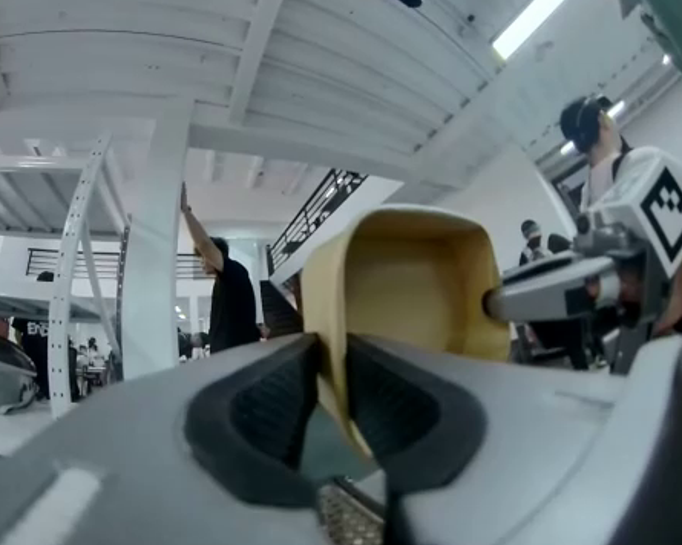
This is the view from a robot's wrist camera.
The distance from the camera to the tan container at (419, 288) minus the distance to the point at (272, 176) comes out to -5.58 meters.
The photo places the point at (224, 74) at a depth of 0.99 meters.
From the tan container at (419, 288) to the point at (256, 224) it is 6.69 meters.
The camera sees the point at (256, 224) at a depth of 6.23 meters.
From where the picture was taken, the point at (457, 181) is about 2.72 meters away.
